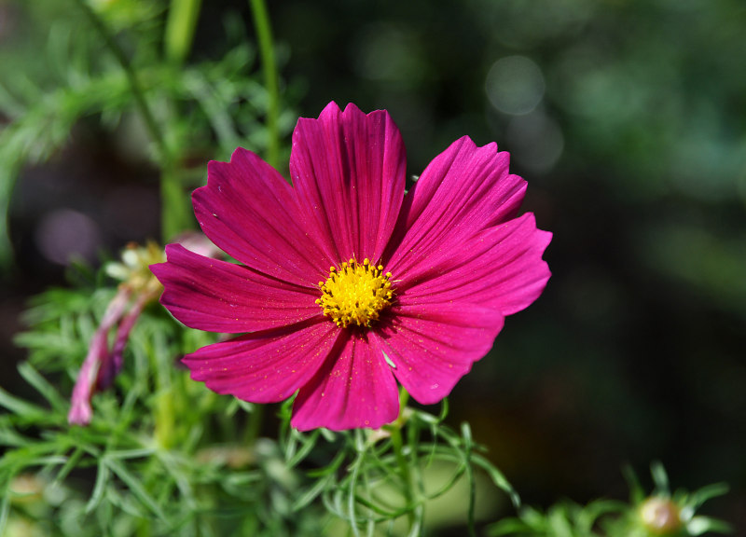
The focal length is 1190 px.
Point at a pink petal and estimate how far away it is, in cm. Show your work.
Position in the image: (228, 295)
Edge pixels: (150, 268), (320, 313)
Span in the image = √((320 - 150)² + (313 - 268)²) = 176 px
Actual span ≈ 3.2 cm
Depth = focal length · actual span / span in the image = 1190 · 3.2 / 176 = 21.6 cm
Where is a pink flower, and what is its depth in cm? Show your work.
Position in the image: (352, 270)
Edge pixels: (173, 315), (548, 234)
Span in the image = √((548 - 173)² + (315 - 234)²) = 384 px
Actual span ≈ 7.0 cm
Depth = focal length · actual span / span in the image = 1190 · 7.0 / 384 = 21.7 cm
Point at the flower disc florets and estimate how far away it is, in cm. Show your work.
Position in the image: (355, 293)
Edge pixels: (322, 307), (390, 278)
Span in the image = √((390 - 322)² + (307 - 278)²) = 74 px
Actual span ≈ 1.4 cm
Depth = focal length · actual span / span in the image = 1190 · 1.4 / 74 = 22.5 cm
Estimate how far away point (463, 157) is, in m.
0.214
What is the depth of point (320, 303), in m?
0.228
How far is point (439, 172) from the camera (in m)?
0.217
